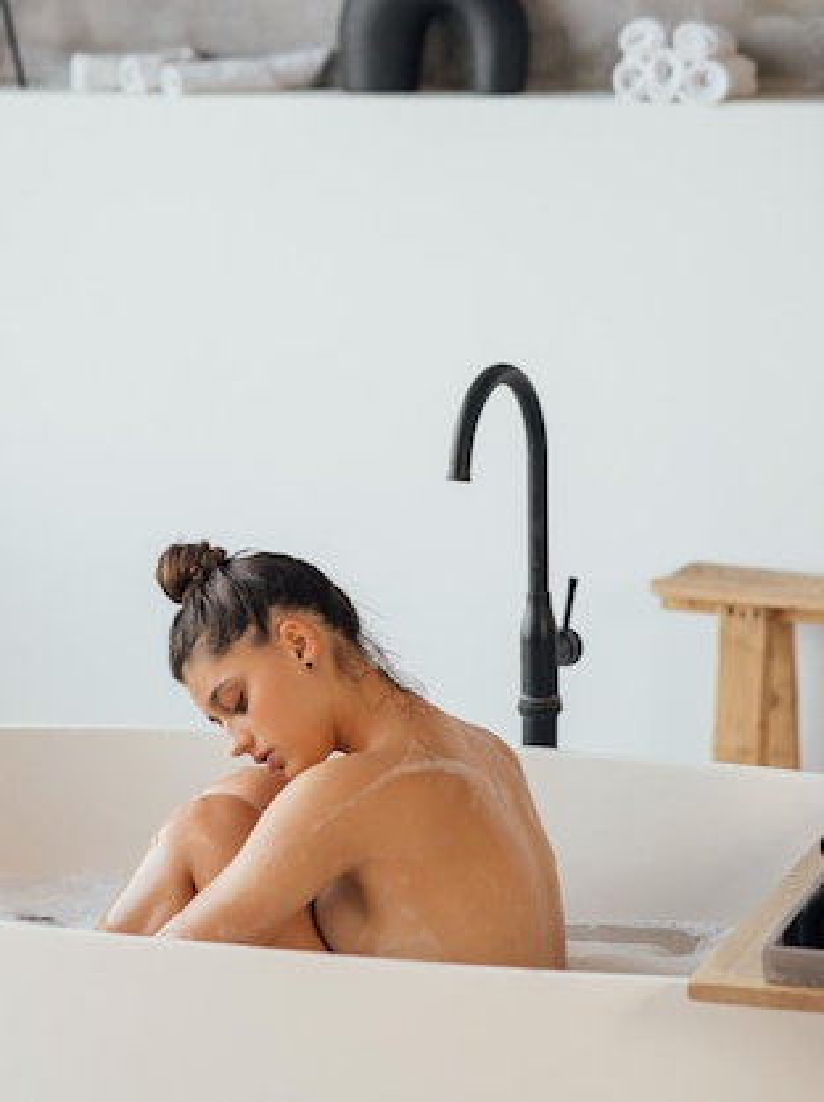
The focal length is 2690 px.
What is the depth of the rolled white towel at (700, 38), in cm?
397.3
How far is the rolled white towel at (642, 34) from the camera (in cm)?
402.3
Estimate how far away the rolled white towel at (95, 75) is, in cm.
443.4
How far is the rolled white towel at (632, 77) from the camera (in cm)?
401.6
